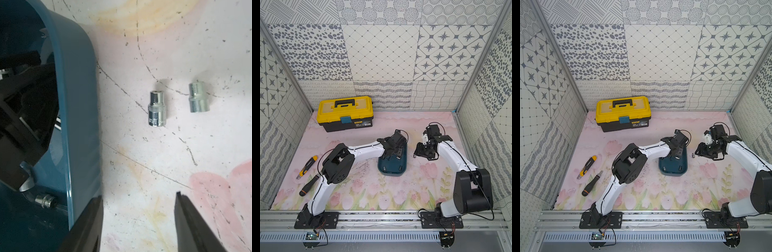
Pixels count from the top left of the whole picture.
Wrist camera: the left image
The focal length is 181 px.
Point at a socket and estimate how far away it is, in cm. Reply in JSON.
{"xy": [157, 108], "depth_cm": 15.9}
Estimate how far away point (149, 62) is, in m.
0.17
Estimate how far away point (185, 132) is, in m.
0.17
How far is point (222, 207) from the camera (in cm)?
17.0
